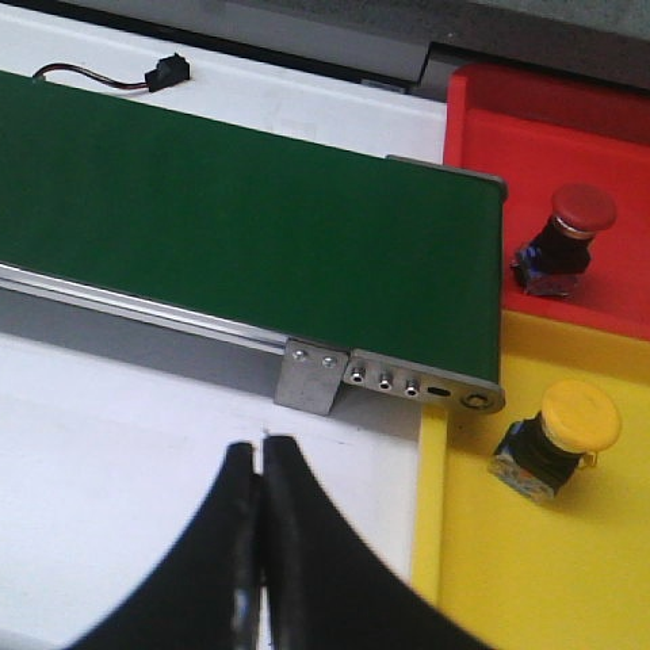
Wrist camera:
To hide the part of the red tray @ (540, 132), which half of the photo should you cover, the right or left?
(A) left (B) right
(B)
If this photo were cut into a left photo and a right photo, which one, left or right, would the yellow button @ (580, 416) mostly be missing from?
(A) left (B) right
(A)
